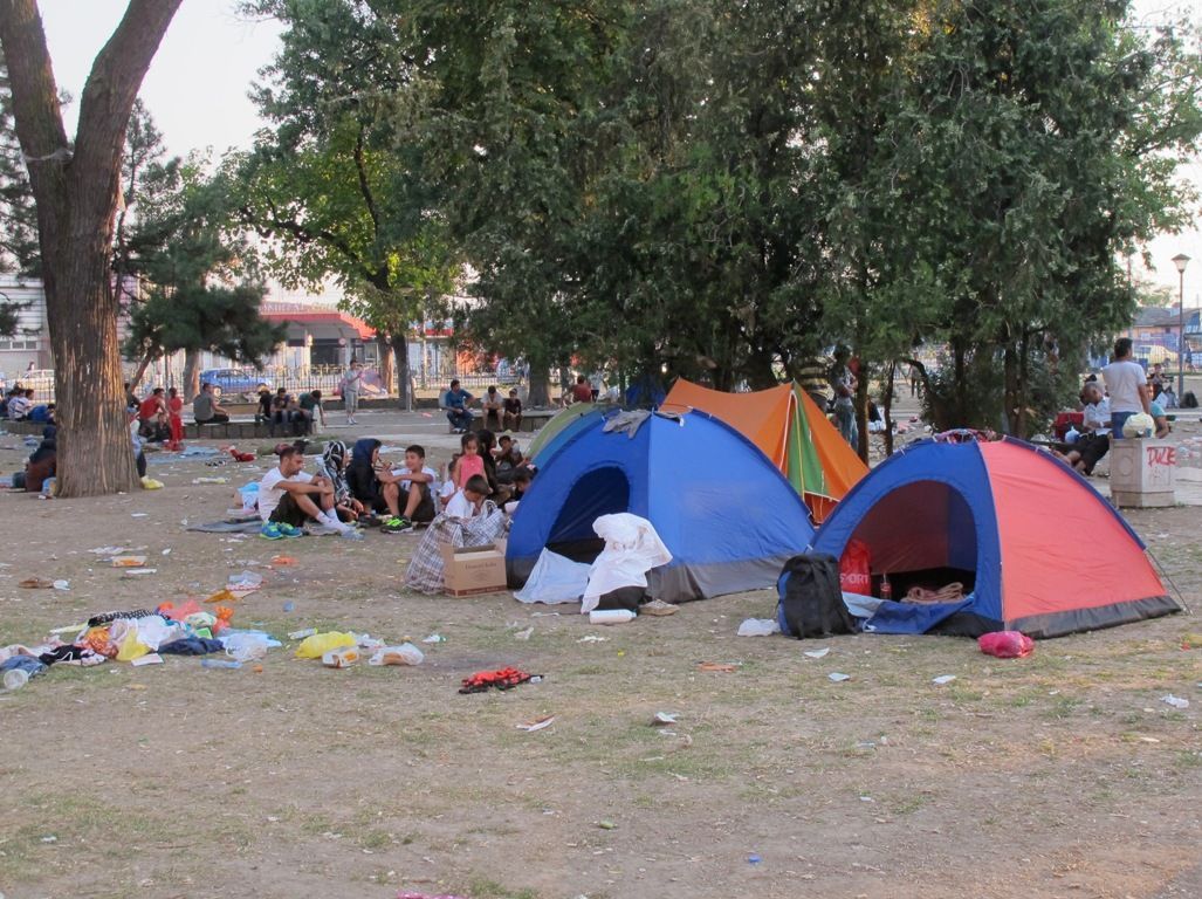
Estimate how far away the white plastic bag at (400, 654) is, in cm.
835.9
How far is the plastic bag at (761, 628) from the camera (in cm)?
903.1
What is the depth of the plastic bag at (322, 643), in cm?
857.8
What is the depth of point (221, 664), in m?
8.383
